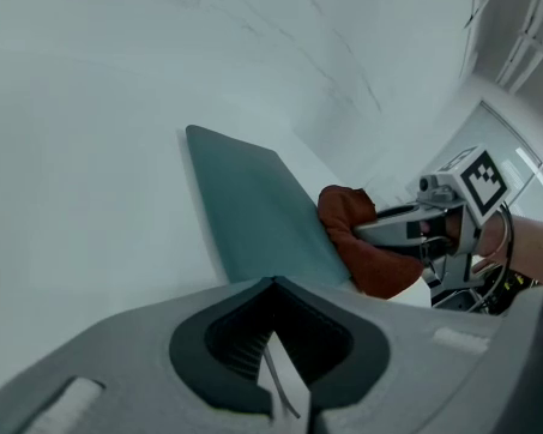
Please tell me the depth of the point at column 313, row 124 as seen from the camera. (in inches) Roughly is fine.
~23 inches.
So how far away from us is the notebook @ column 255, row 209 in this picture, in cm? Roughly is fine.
~17 centimetres.
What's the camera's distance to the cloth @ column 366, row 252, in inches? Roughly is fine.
~7 inches.
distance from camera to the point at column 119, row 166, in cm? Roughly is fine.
~12 centimetres.
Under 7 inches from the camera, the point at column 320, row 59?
No.
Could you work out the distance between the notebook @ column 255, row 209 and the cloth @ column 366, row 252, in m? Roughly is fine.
~0.13 metres.
